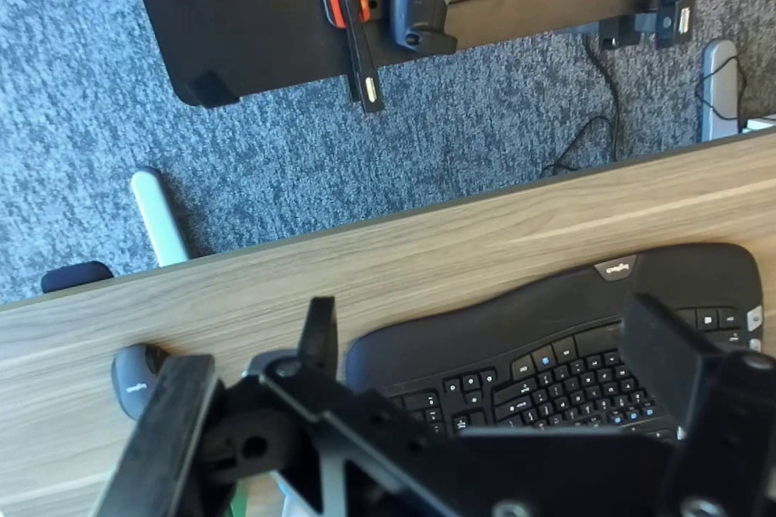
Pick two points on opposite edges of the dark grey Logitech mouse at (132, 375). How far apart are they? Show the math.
Actual size: about 6.7 cm
Edges: (119, 405), (146, 344)
Size in pixels = sqrt((146 - 119)^2 + (405 - 344)^2) = 67 px
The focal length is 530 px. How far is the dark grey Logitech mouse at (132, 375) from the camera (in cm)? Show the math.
Depth = focal length * actual size / size in pixels = 530 * 6.7 / 67 = 53.0 cm
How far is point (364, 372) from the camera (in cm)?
56.4
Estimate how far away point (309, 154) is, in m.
1.22
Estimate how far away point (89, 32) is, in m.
1.06
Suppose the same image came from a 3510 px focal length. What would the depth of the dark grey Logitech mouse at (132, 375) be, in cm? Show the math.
Depth = focal length * actual size / size in pixels = 3510 * 6.7 / 67 = 351.0 cm
